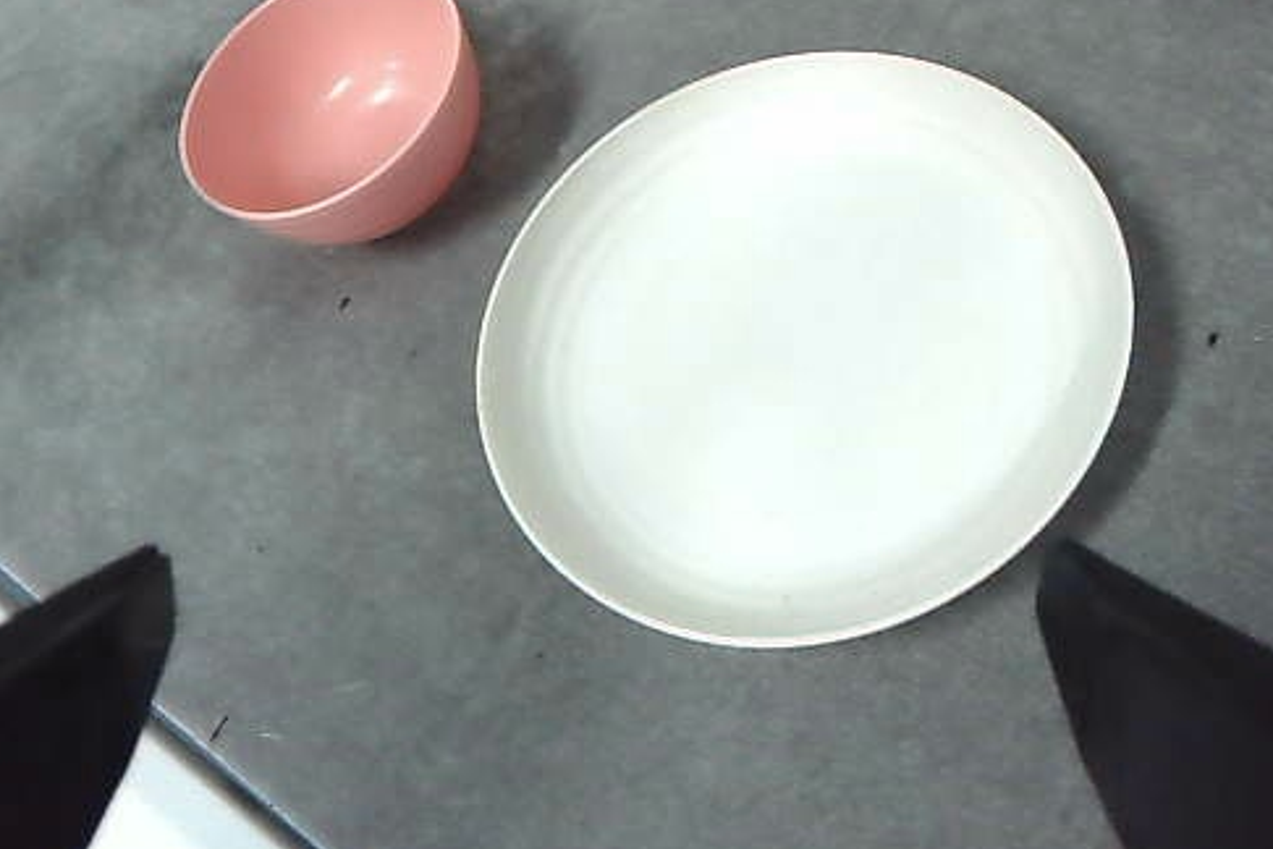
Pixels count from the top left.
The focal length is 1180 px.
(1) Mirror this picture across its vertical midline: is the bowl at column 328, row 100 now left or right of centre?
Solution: right
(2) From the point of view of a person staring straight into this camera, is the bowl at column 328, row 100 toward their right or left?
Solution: right
